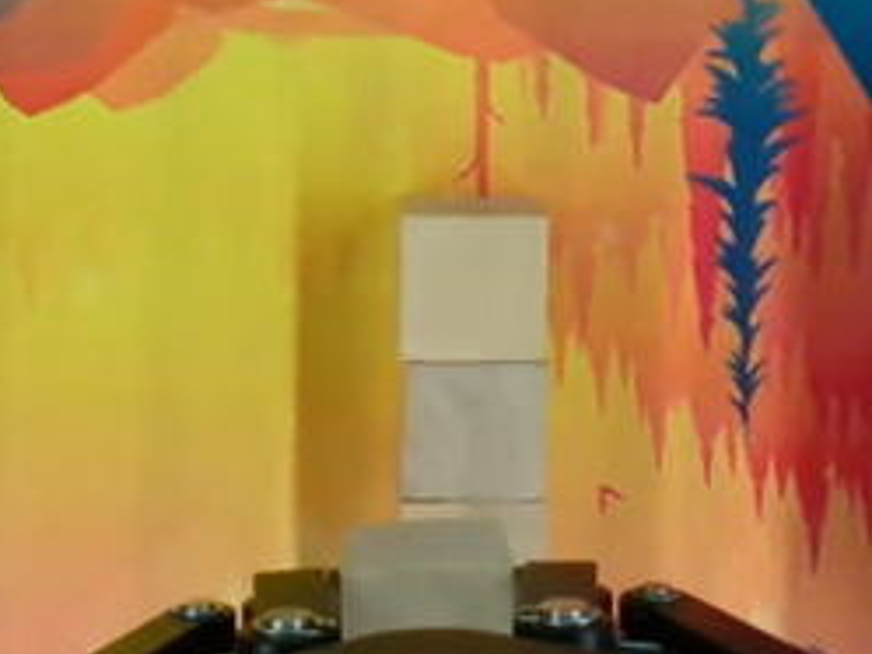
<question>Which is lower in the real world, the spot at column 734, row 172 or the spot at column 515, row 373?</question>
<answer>The spot at column 734, row 172</answer>
